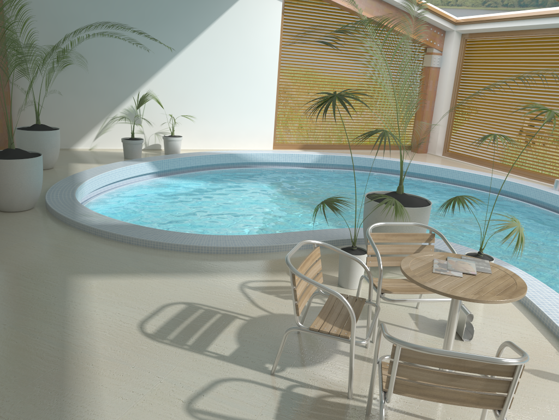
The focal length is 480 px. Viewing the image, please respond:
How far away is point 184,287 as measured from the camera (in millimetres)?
4037

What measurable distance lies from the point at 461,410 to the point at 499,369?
0.86 metres

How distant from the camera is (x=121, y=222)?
5.32 meters

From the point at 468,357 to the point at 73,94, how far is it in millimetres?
9416

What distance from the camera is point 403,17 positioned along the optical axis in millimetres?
11472

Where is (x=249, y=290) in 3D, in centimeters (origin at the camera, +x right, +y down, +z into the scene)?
(-26, 67, 408)

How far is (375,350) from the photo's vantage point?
8.29 ft

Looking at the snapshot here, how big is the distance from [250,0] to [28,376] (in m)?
9.32

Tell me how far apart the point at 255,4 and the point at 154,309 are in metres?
8.50

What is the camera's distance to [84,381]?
278 cm

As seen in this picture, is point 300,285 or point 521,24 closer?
point 300,285

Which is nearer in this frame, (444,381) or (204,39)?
(444,381)

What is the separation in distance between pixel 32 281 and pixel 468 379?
339 cm

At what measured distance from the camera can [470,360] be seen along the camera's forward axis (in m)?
2.04

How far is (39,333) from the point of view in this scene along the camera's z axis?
3225 mm

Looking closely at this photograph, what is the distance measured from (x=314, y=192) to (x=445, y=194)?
2.61m

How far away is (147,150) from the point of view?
34.0ft

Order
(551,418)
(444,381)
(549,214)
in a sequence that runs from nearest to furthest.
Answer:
1. (444,381)
2. (551,418)
3. (549,214)

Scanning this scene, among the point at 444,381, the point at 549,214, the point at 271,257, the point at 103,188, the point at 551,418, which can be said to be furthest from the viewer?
the point at 549,214

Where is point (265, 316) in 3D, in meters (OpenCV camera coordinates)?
(-0.11, 0.81, 3.65)

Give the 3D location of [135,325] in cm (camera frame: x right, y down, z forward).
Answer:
(-102, 81, 340)

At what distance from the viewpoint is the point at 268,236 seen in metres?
5.21

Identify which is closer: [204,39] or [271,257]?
[271,257]
